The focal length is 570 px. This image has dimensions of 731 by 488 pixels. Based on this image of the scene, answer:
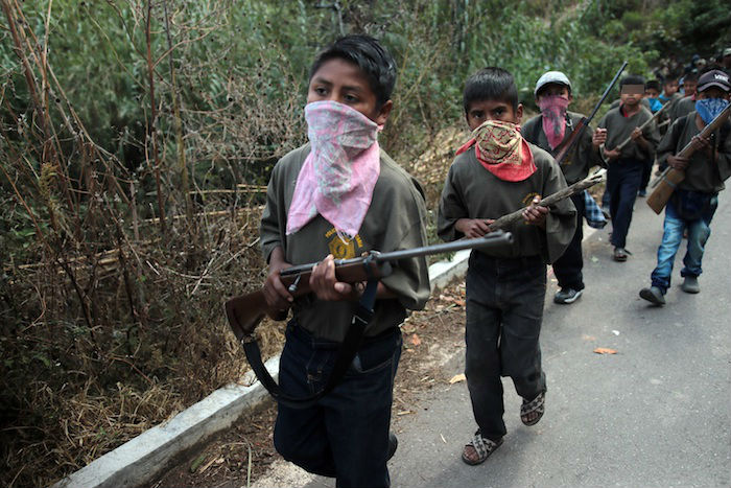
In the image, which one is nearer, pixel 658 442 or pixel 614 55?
pixel 658 442

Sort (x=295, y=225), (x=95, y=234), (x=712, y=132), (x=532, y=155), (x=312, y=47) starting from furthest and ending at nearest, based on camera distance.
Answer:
(x=312, y=47), (x=712, y=132), (x=95, y=234), (x=532, y=155), (x=295, y=225)

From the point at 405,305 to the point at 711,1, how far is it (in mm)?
22136

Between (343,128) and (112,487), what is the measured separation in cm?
211

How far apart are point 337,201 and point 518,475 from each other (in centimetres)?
190

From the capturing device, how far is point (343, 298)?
1.90 m

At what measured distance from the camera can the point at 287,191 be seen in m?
2.23

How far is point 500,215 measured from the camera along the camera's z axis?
2859mm

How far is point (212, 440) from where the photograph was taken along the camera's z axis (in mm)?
3264

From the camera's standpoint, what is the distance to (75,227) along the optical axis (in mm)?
3361

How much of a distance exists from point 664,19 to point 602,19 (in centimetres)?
678

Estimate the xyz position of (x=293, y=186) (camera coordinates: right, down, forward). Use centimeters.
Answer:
(-27, -22, 220)

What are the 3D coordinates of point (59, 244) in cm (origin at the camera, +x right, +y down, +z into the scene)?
(-173, 0, 323)

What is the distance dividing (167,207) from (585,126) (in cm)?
338

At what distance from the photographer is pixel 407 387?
12.8 ft

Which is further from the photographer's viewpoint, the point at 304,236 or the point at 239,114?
the point at 239,114

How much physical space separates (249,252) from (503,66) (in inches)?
297

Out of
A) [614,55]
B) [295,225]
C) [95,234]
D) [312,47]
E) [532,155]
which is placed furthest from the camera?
[614,55]

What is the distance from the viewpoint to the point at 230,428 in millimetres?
3355

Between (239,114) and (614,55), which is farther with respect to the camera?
(614,55)

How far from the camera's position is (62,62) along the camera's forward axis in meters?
5.24

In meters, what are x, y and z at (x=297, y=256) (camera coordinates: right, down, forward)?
(-0.26, 0.05, 2.16)

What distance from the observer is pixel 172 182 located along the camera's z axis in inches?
166
